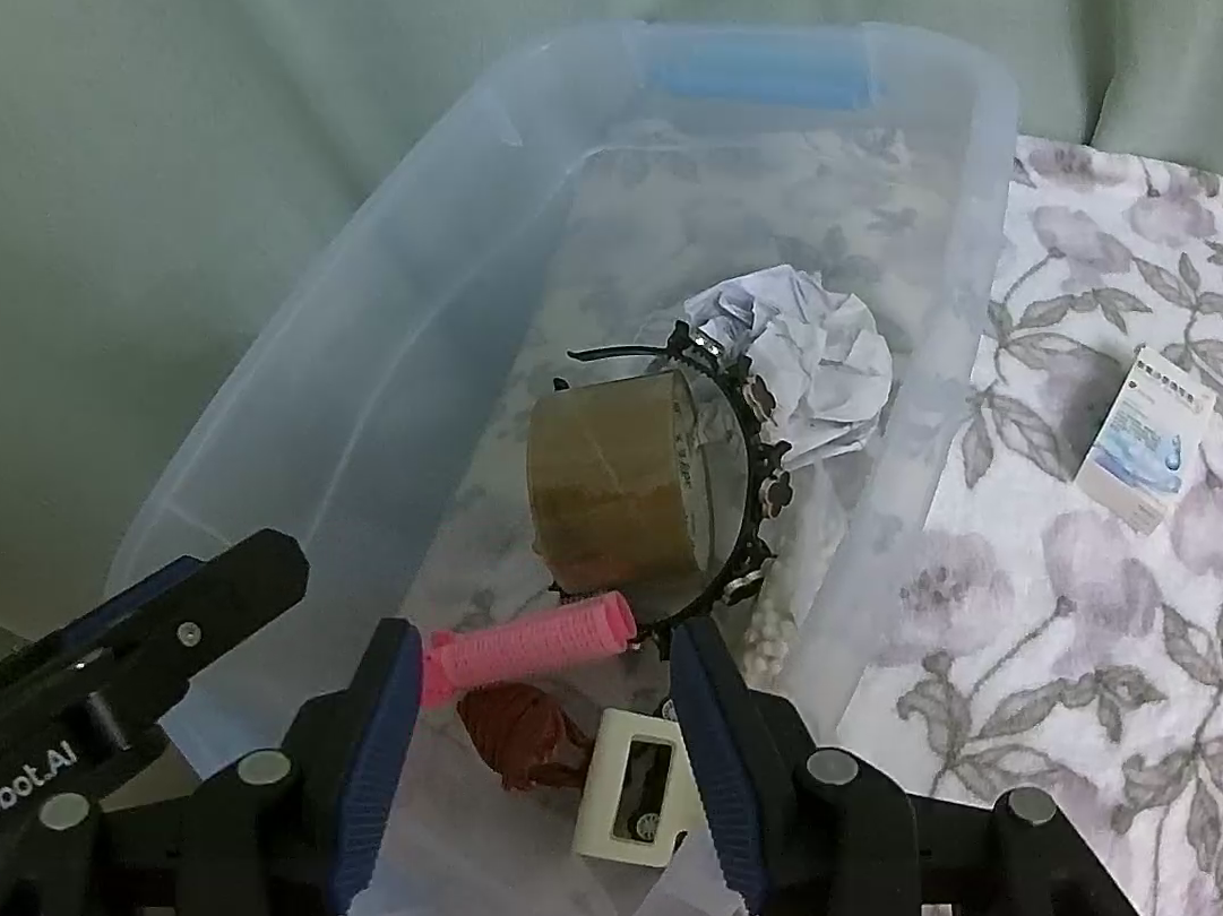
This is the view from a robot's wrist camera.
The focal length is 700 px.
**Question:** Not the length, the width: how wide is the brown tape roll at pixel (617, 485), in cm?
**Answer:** 6.4 centimeters.

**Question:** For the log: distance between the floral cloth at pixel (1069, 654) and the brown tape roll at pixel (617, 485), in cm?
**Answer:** 19.6 centimeters.

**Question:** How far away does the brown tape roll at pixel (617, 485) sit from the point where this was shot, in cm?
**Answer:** 24.2 centimeters.

